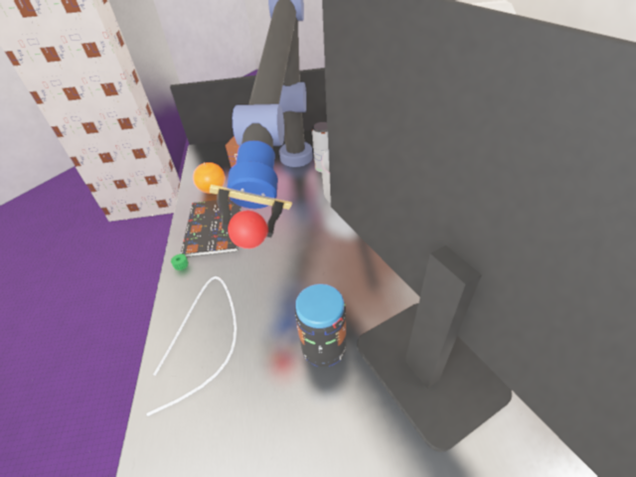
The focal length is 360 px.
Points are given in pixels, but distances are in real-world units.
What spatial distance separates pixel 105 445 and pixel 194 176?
1030 millimetres

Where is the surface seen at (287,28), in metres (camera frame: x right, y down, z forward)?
(-0.069, -0.481, 0.834)

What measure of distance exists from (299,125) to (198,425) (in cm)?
76.3

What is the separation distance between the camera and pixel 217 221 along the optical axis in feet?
2.991

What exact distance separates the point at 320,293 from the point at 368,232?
0.131m

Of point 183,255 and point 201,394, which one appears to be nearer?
point 201,394

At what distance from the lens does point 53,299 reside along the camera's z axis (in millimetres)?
1757

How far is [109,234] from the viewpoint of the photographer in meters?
2.073

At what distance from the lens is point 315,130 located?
0.961m

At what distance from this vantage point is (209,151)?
117.2 cm

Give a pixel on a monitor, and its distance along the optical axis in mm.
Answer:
(502, 210), 347 mm

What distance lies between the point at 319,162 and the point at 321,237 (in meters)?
0.264

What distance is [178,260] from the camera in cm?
80.7

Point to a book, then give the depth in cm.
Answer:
(208, 230), 89.0 cm

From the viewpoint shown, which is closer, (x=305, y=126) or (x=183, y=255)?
(x=183, y=255)

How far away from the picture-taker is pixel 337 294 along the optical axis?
0.571 m

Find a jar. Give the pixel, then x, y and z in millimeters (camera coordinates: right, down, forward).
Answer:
[321, 324], at (5, 127, 539)

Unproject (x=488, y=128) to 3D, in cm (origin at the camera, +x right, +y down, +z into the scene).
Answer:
(15.2, -9.8, 32.5)

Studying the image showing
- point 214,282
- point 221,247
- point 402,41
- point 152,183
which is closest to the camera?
point 402,41

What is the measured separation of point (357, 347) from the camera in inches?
25.63
